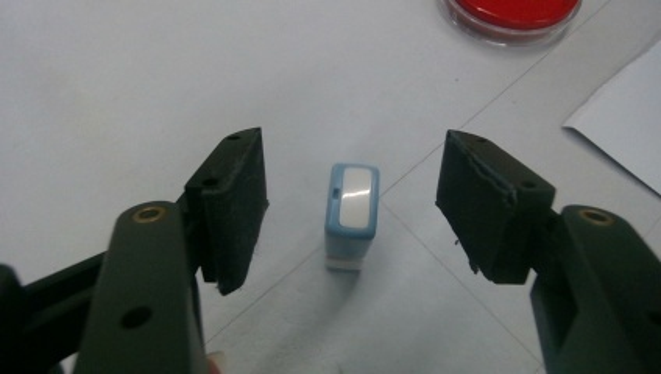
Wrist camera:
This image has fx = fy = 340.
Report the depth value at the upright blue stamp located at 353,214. 3.6 inches
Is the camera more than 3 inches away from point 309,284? yes
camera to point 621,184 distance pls 6.2 inches
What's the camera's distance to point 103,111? 6.9 inches
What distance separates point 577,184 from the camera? 6.2 inches
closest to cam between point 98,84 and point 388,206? point 388,206
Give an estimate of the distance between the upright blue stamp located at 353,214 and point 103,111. 6.1 inches
